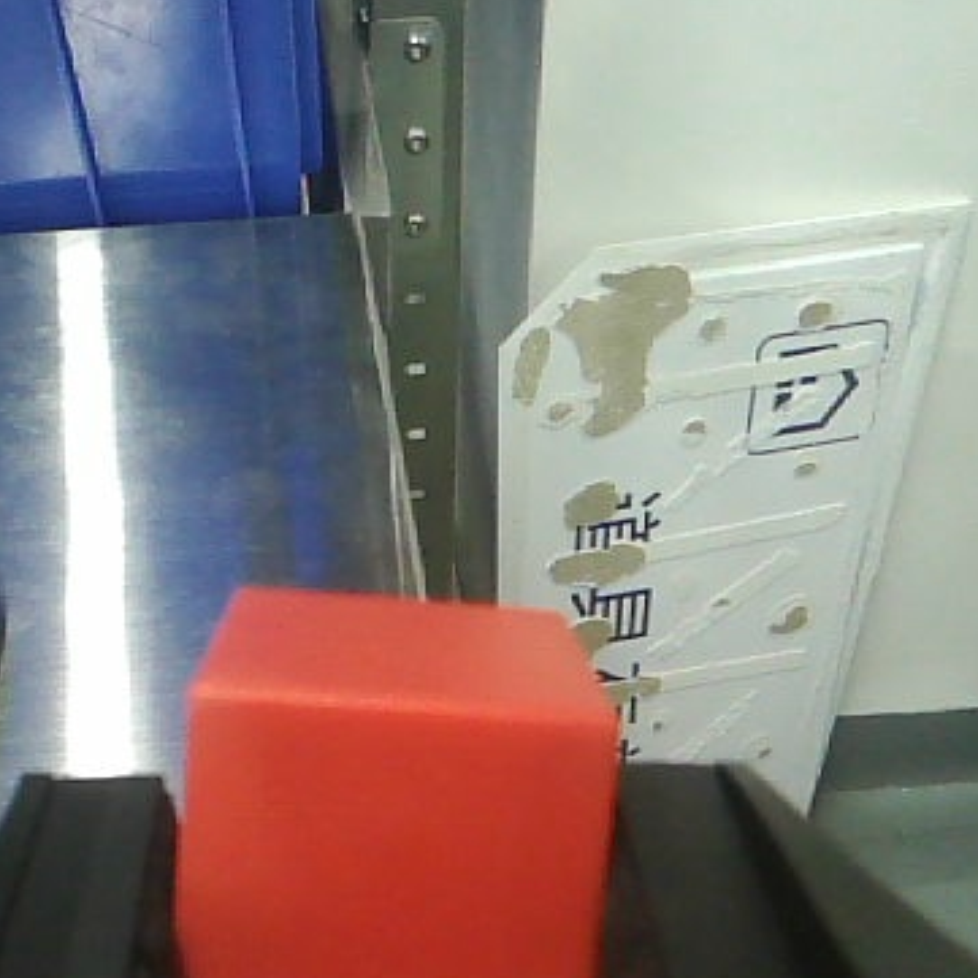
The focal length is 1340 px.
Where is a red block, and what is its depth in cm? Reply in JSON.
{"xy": [402, 792], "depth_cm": 9.8}
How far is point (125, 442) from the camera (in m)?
0.454
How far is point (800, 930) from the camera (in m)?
0.088
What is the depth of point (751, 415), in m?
0.928
